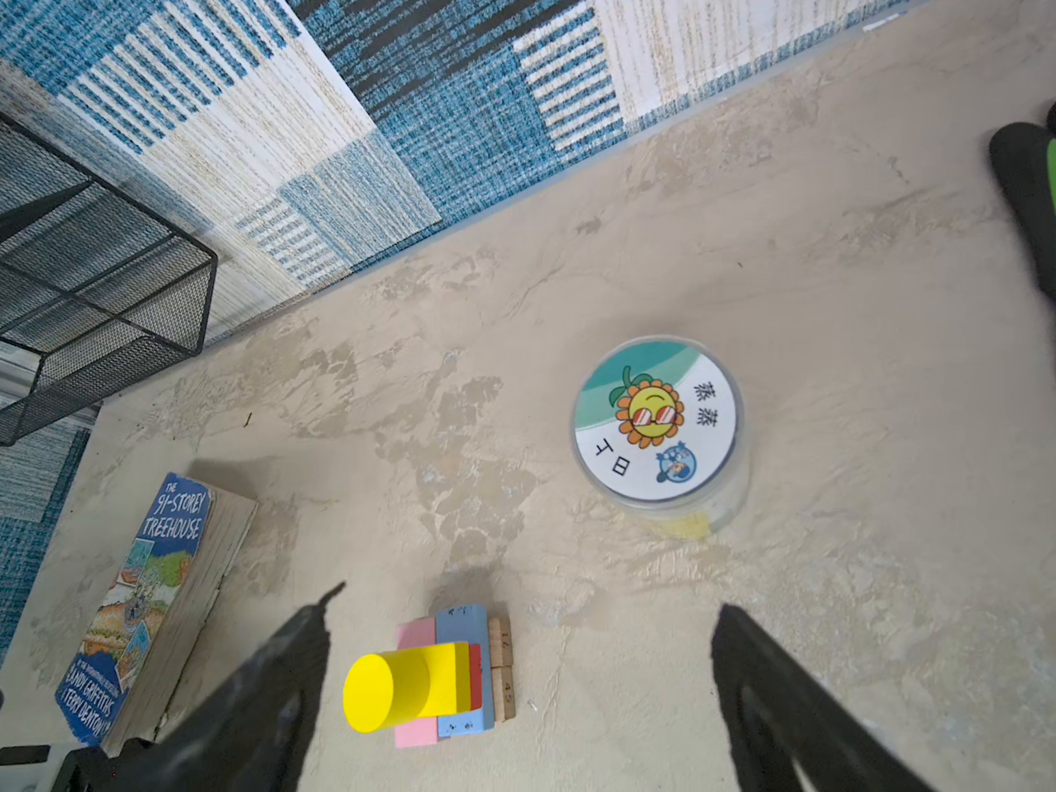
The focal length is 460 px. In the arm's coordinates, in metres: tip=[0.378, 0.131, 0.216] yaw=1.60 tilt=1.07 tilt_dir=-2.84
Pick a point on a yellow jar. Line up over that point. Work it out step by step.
Yellow jar: at (657, 426)
Where the gripper would land: (677, 660)
Gap right in the image ≈ 0.021 m, after correcting for the viewing angle (in raw pixels, the point is left of the landing spot)
Gap up in the image ≈ 0.087 m
Image right, in the arm's axes = (cos(yaw), sin(yaw)) = (cos(1.60), sin(1.60)) = (-0.029, 1.000)
Image up, in the arm's axes = (-sin(yaw), cos(yaw)) = (-1.000, -0.029)
Move = gap right · image right + gap up · image up = 0.021 · (-0.029, 1.000) + 0.087 · (-1.000, -0.029) = (-0.088, 0.018) m
Goal = tip + move = (0.378, 0.131) + (-0.088, 0.018) = (0.290, 0.149) m
Length of the move = √((-0.088)² + 0.018²) = 0.090 m
Already lined up (within 0.02 m)? 0.090 ≥ 0.02, so no
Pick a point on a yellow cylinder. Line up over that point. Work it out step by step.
Yellow cylinder: at (380, 693)
Where the gripper would land: (677, 660)
Gap right in the image ≈ -0.123 m
Gap up in the image ≈ -0.012 m
Image right, in the arm's axes = (cos(yaw), sin(yaw)) = (cos(1.60), sin(1.60)) = (-0.029, 1.000)
Image up, in the arm's axes = (-sin(yaw), cos(yaw)) = (-1.000, -0.029)
Move = gap right · image right + gap up · image up = -0.123 · (-0.029, 1.000) + (-0.012) · (-1.000, -0.029) = (0.016, -0.123) m
Goal = tip + move = (0.378, 0.131) + (0.016, -0.123) = (0.394, 0.008) m
Length of the move = √(0.016² + (-0.123)²) = 0.124 m
Already lined up (within 0.02 m)? 0.124 ≥ 0.02, so no
